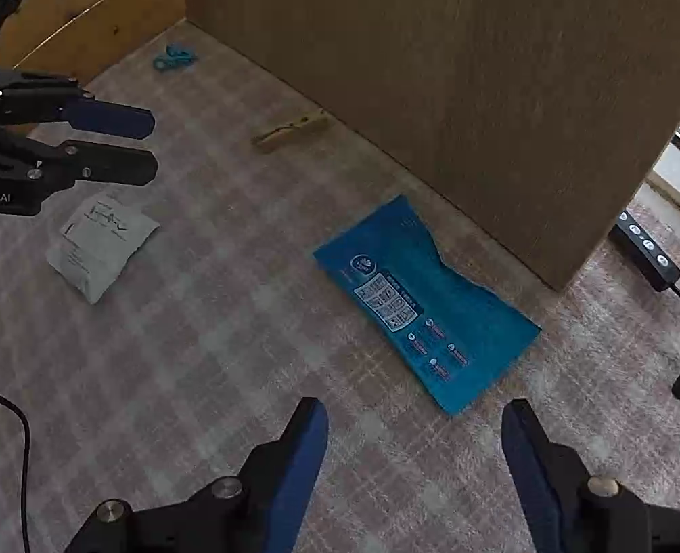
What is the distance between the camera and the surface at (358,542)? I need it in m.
0.171 meters
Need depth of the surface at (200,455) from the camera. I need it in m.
0.203 meters
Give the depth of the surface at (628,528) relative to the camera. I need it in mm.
51 millimeters
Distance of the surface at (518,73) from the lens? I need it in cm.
16.4 centimeters
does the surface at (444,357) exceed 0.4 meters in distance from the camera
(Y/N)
N
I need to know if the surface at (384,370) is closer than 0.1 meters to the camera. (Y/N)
N
